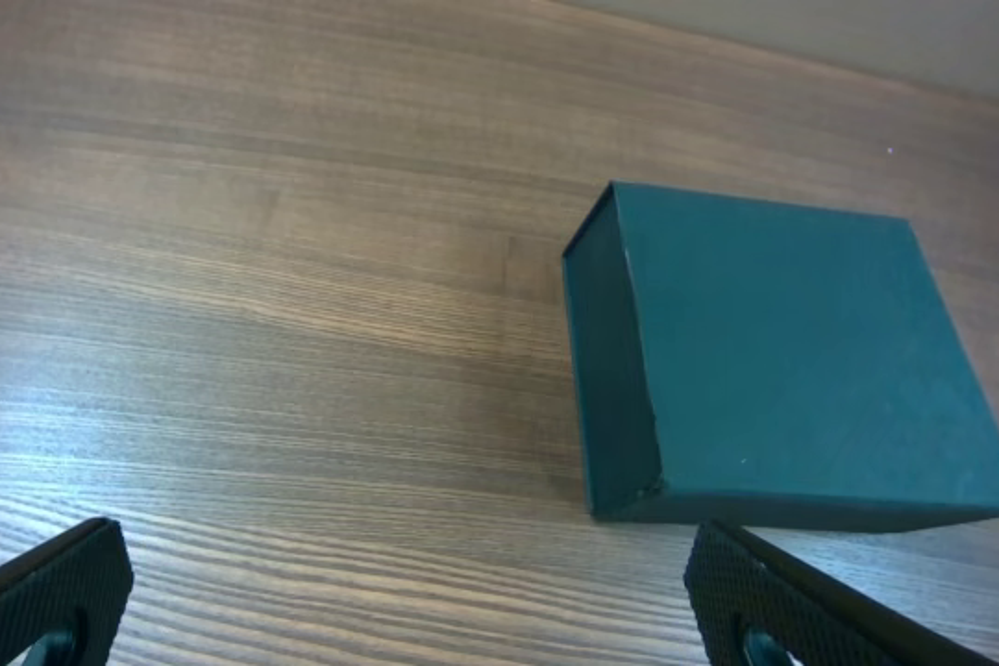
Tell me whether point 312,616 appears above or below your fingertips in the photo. Below.
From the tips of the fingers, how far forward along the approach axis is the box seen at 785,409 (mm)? 183 mm.
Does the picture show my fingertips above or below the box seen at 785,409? Below.
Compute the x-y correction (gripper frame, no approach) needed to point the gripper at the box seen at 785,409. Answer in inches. Right by 7.4 in and down by 3.7 in.
